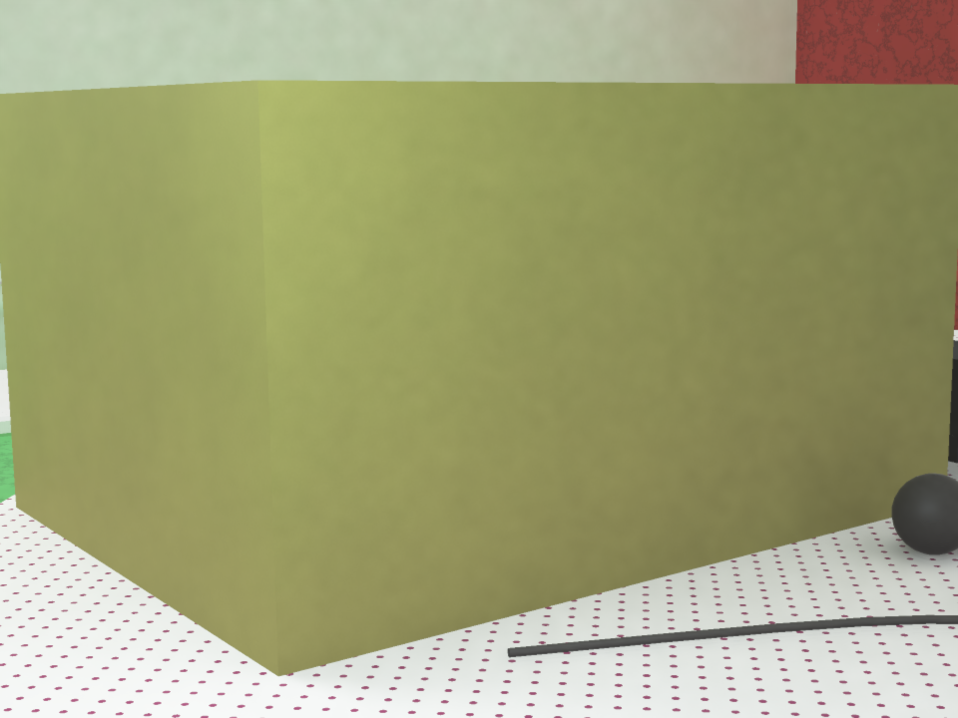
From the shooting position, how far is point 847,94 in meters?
0.69

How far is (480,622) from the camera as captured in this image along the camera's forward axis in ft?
1.96

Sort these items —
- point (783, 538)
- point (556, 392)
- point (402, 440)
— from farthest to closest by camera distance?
1. point (783, 538)
2. point (556, 392)
3. point (402, 440)

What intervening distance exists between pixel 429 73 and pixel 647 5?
36.55 inches

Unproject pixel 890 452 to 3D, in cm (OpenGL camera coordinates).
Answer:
(21.0, -4.8, -74.0)

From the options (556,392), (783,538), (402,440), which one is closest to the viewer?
(402,440)

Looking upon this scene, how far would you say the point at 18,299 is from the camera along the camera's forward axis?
2.440 ft

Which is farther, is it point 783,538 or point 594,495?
point 783,538

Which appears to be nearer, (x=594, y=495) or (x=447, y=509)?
(x=447, y=509)

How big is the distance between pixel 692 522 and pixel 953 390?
274mm

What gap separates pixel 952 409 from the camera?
2.821 ft

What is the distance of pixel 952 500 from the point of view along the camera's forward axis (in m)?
0.67

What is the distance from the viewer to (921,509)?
0.67 m

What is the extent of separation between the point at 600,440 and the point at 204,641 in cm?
18.5

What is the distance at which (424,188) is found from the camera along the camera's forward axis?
553 mm

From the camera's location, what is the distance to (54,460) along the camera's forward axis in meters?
0.72

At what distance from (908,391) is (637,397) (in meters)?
0.19

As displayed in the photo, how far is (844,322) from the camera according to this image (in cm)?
70.6

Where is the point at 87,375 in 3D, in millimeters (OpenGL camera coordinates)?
(-182, -8, -674)

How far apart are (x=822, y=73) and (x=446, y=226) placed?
517.4 cm

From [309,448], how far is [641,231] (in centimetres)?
17.9

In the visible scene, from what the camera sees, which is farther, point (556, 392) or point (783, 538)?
point (783, 538)

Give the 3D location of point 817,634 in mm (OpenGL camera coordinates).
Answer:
(136, -111, -581)
